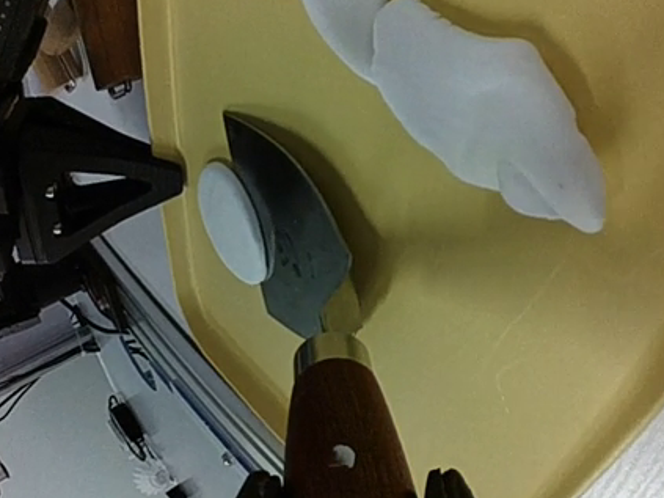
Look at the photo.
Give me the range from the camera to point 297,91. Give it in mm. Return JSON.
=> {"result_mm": 157}
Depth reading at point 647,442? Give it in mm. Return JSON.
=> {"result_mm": 113}
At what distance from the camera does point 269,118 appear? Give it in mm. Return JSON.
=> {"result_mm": 175}
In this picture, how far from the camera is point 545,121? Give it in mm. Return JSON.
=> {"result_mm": 91}
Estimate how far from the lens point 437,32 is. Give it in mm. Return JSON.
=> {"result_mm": 102}
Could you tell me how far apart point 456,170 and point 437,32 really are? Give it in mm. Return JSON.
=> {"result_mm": 30}
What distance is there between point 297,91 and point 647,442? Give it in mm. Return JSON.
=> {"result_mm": 137}
